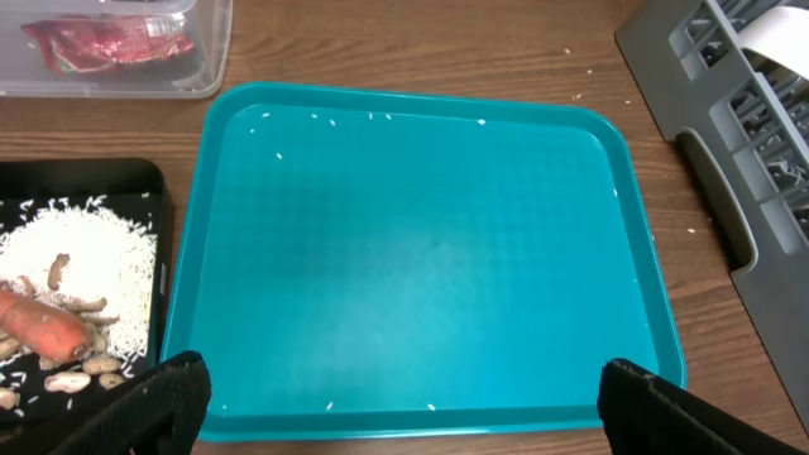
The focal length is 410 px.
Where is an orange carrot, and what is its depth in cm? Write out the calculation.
Location: (48, 329)
Edges: (32, 349), (48, 306)
Span in the image = sqrt((48 - 32)^2 + (349 - 306)^2) = 46 px
True span: about 2.9 cm
Depth = focal length * true span / span in the image = 410 * 2.9 / 46 = 25.8 cm
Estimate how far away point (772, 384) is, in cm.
36.4
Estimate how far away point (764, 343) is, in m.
0.377
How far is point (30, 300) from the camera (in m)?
0.277
